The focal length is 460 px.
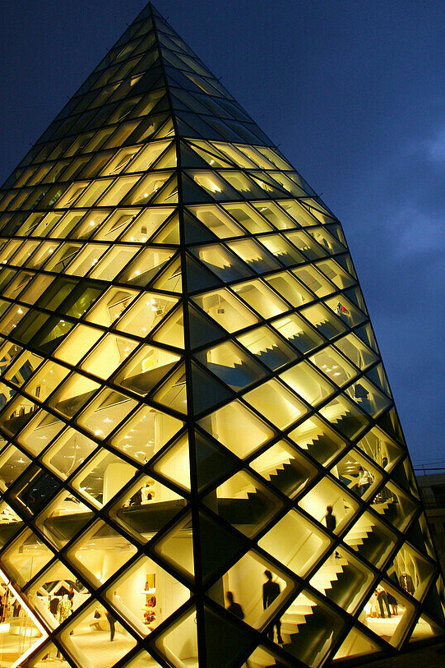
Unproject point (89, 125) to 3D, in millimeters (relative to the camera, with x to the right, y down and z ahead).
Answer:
(-6098, -9533, 20944)

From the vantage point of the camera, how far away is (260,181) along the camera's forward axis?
17548mm

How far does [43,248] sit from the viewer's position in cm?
1691

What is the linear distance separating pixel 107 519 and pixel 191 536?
182 centimetres

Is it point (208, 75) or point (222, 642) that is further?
point (208, 75)

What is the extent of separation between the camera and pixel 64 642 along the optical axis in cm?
896

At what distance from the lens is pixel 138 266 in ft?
42.8

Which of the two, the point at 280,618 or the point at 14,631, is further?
the point at 14,631

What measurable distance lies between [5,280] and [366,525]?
1485 cm

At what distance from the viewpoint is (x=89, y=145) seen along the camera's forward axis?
64.4ft

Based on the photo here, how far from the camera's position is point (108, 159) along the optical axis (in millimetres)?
17541

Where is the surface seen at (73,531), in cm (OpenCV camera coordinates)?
(-324, 428, 981)

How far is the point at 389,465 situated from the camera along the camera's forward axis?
42.3ft

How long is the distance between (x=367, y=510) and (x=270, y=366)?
13.4 feet

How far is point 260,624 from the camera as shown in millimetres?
8395

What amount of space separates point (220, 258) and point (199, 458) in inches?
241

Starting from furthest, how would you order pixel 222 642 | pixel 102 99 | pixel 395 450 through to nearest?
pixel 102 99, pixel 395 450, pixel 222 642

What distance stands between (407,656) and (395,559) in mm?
2376

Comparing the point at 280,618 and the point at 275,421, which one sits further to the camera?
the point at 275,421

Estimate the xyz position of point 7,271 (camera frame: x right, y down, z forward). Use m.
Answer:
(-8.39, -2.45, 17.63)

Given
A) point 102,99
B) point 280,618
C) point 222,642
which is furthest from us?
point 102,99

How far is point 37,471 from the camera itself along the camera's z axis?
10986 mm

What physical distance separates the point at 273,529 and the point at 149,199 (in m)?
10.1
